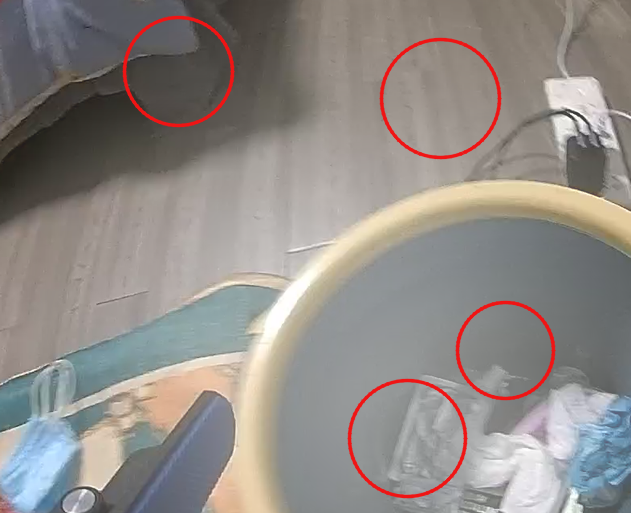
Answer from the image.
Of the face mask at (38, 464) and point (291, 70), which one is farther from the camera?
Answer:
point (291, 70)
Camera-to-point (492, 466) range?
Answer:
12.6 inches
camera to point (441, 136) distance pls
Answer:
25.4 inches
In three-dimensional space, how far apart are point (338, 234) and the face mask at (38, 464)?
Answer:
17.5 inches
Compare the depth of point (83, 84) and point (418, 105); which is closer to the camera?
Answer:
point (418, 105)
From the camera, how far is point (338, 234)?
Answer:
24.7 inches
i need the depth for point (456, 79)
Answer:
27.5 inches
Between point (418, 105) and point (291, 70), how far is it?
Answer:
11.3 inches
